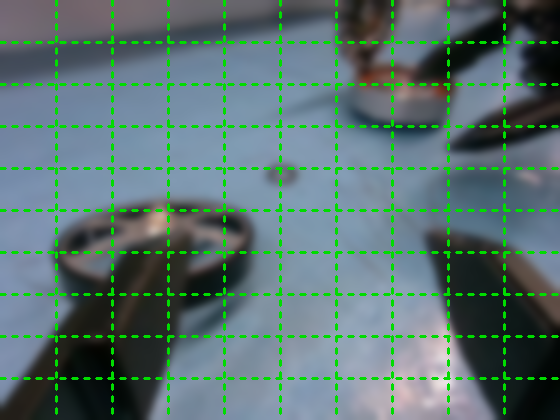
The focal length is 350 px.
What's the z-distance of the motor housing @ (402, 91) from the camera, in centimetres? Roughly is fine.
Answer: It's 29 cm away.
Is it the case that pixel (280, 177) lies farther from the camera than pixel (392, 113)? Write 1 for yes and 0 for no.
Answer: 0
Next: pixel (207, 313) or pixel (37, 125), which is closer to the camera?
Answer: The closer one is pixel (207, 313).
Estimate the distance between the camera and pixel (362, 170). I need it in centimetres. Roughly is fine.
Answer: Looks like 25 cm.
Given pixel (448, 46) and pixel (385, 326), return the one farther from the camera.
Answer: Pixel (448, 46) is deeper.
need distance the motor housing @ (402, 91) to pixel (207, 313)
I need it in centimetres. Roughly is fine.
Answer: It comes to 25 cm.
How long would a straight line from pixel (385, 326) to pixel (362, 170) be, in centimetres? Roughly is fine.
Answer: Best guess: 13 cm.
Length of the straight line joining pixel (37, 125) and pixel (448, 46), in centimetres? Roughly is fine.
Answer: About 34 cm, straight-line.
